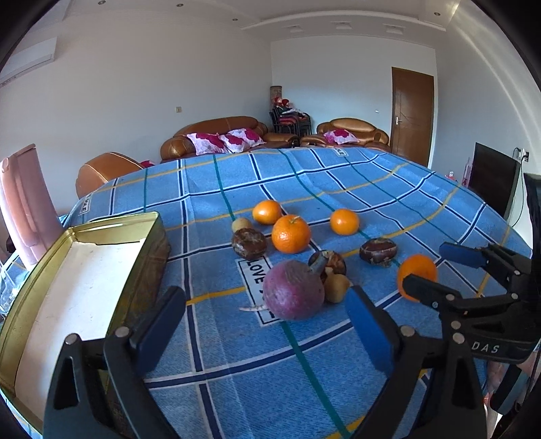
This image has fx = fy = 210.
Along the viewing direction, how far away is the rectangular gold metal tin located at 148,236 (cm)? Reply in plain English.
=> About 19.6 cm from the camera.
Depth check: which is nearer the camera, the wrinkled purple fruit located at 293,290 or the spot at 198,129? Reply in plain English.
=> The wrinkled purple fruit located at 293,290 is nearer.
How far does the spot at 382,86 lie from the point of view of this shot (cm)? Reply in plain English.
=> That's 275.8 cm.
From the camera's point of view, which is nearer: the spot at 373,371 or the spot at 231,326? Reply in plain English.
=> The spot at 373,371 is the nearer one.
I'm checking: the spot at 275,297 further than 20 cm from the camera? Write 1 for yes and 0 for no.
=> 0
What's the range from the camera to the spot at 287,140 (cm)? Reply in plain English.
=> Roughly 316.7 cm from the viewpoint.
